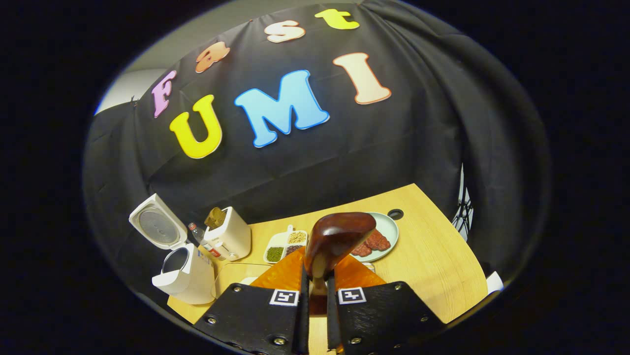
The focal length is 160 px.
In this picture, how far from the camera is the point at 361,221, in centimetres? Digits only.
6.7
the depth at the point at 278,74, in centimetres? Digits only.
49.3
Need the closer of the wooden spoon near 337,236 and the pale wooden table near 433,256 to the camera.
wooden spoon
What's the range from the camera to the point at 262,288, in centimetres? Digits only.
6.3
Find the depth of the point at 288,288. Measure in centimetres. Digits only.
7.1
